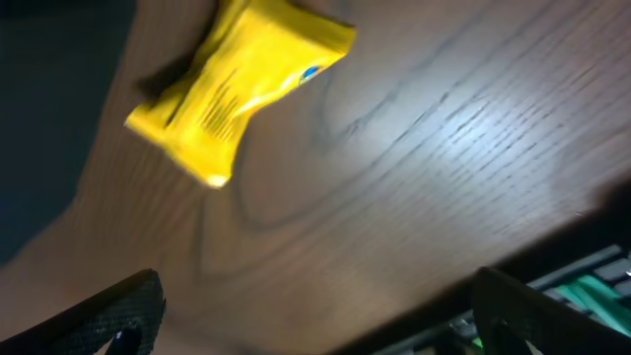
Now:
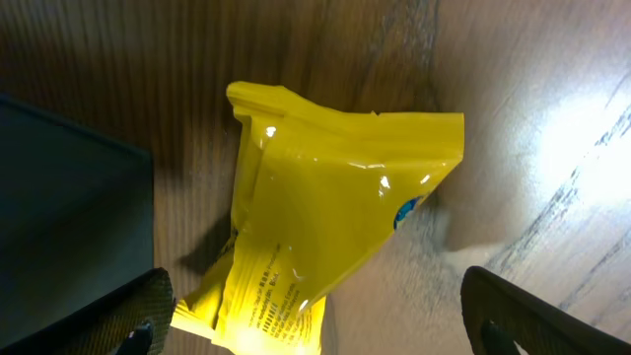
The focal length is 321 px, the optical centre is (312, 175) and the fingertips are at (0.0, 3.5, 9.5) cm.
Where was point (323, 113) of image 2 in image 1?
[280, 2]
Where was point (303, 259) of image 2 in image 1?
[248, 80]
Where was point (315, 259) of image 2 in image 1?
[255, 82]
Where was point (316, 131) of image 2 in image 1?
[276, 7]
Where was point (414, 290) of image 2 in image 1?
[302, 138]
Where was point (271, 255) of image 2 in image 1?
[228, 75]
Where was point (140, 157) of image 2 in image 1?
out of view
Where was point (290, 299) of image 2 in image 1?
[231, 105]
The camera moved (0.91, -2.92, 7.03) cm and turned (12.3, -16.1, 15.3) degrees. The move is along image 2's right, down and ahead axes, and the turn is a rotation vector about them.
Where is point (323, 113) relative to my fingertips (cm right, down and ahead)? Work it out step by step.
In image 1: (280, 2)
Lens distortion: small, but the point shifts too little to triangulate reliably
Depth ≈ 8.3 cm
Right of the camera = (x - centre x) × depth / focal length = (323 - 312) × 8.3 / 321 = 0.3 cm
Down from the camera = (y - centre y) × depth / focal length = (113 - 175) × 8.3 / 321 = -1.6 cm
Offset = (right, down, depth) - fingertips = (0.3, -1.6, 8.3) - (0.0, 3.5, 9.5) = (0.3, -5.1, -1.2) cm
Is that point where the fingertips would close? no
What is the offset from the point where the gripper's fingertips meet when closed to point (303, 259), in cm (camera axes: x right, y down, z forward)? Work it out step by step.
In image 1: (248, 80)
Lens distortion: small
Corrected for the turn = (248, 80) rotated by (-12.3, 16.1, -15.3) degrees = (326, 160)
Disparity in y = 160 - 259 = -99 px
Pixels from centre = 160 - 175 = -15 px
Depth = (focal length × move down - pixels from centre × move ahead) / disparity = (321 × (-2.92) - (-15) × 7.03) / (-99) = (-937.32 - (-105.45)) / (-99) = -831.87 / (-99) = 8.4 cm
Right of the camera = (x - centre x) × depth / focal length = (303 - 312) × 8.4 / 321 = -0.2 cm
Down from the camera = (y - centre y) × depth / focal length = (259 - 175) × 8.4 / 321 = 2.2 cm
Offset = (right, down, depth) - fingertips = (-0.2, 2.2, 8.4) - (0.0, 3.5, 9.5) = (-0.2, -1.3, -1.1) cm
Is that point where the fingertips would close? maybe
